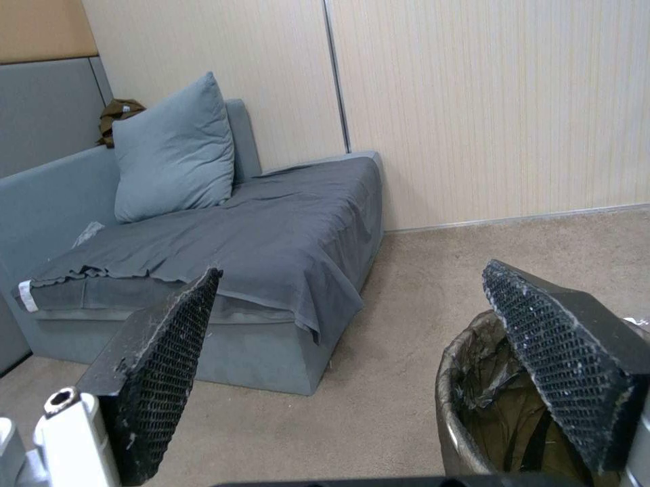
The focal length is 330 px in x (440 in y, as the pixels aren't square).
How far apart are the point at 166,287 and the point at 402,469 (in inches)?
25.79

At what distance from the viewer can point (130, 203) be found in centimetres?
145.2

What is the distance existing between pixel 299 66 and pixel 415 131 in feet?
1.68

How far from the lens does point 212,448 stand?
0.80 m

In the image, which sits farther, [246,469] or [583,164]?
[583,164]

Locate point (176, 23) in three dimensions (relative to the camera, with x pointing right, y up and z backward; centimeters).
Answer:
(-65.9, 75.7, -148.3)

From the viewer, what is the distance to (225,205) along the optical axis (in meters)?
1.24

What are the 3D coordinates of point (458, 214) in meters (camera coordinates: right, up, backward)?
(0.547, 0.102, -1.347)

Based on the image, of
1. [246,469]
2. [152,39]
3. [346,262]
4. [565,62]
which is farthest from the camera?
[152,39]

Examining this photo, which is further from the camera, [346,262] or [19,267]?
[19,267]

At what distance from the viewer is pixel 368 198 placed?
112.4cm

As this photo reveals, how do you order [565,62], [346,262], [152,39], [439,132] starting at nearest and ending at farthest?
1. [346,262]
2. [565,62]
3. [439,132]
4. [152,39]

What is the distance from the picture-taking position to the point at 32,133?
1.45 metres

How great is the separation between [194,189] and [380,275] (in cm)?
76.2

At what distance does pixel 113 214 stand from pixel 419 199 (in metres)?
1.42

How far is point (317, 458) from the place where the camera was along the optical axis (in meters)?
0.71

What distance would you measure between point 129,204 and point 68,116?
512mm

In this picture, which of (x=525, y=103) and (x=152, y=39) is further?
(x=152, y=39)

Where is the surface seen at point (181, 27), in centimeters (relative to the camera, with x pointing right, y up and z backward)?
(-63.8, 74.3, -148.4)

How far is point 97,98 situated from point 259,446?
5.449 ft

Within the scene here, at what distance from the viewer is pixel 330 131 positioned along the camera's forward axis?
1418mm

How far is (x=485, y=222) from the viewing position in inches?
51.55

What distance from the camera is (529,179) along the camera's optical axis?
3.960 ft
